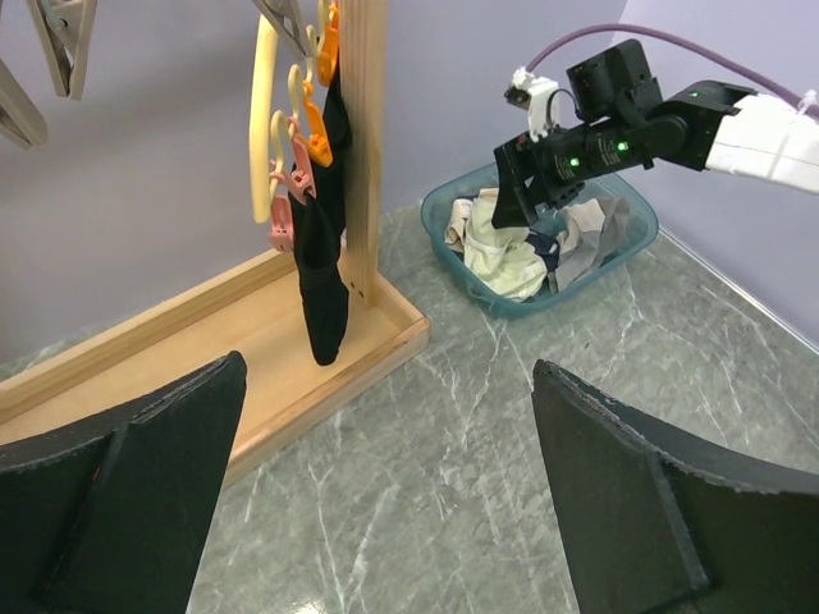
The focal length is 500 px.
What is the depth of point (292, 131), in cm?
36.0
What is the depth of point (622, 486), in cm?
8.6
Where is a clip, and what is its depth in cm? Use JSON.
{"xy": [64, 24], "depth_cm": 19.7}
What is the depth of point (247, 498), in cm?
55.1
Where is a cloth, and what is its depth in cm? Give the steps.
Location: (593, 236)
Edges: (557, 239), (615, 249)
Size in the image = √((615 - 557)² + (249 - 239)²) = 59 px
True size ≈ 9.0 cm
Depth = focal length · true size / size in the image = 500 · 9.0 / 59 = 76.3 cm
